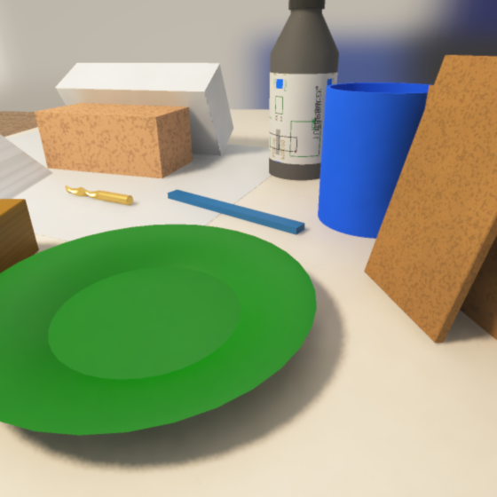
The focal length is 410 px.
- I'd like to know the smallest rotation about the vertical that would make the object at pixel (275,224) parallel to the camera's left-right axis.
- 37 deg
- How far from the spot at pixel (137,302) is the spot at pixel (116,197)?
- 151 mm
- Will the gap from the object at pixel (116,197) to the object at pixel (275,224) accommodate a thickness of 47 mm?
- No
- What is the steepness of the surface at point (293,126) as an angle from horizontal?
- 90 deg
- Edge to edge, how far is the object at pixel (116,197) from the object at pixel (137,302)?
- 80 mm
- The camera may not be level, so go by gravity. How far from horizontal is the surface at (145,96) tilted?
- 62 deg
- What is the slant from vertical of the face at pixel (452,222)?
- 14 deg
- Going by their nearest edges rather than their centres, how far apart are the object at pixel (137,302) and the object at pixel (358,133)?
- 68 mm
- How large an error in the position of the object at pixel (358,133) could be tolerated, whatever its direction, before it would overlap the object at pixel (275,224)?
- 17 mm
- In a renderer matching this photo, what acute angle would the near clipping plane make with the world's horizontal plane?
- 64 deg
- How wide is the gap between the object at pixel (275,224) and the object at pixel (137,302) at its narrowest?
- 46 mm
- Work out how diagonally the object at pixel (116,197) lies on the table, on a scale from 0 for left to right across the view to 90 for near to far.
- 26 deg
